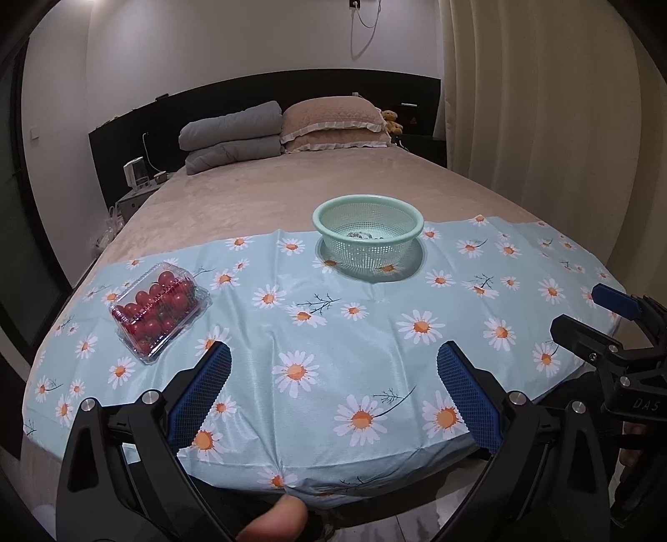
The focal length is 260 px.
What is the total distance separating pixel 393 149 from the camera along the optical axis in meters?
1.376

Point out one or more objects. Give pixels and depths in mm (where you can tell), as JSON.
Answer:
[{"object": "daisy-print cloth", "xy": [334, 329], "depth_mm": 348}, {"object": "pale green mesh basket", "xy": [368, 234]}, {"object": "folded grey quilt", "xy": [231, 136], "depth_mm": 1250}]

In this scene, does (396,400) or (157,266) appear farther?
(157,266)

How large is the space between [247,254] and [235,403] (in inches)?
12.43

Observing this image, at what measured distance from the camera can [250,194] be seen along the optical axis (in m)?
0.814

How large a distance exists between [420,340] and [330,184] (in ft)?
2.172

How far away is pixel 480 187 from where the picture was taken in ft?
2.859

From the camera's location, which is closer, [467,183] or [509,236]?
[509,236]

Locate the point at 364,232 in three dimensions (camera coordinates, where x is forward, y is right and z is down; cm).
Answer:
(56.1, 7.0, -8.5)

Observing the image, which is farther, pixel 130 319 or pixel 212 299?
pixel 212 299

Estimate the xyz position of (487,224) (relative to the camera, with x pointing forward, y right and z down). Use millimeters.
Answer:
(558, 391, -119)

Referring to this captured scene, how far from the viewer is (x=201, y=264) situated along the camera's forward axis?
1.597 ft

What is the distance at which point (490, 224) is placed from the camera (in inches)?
22.00

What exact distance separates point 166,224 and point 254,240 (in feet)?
1.337

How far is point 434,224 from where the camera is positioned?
1.879ft

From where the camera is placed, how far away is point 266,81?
1.412m

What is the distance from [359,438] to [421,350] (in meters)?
0.140

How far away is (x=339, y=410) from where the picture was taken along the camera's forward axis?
26.3cm
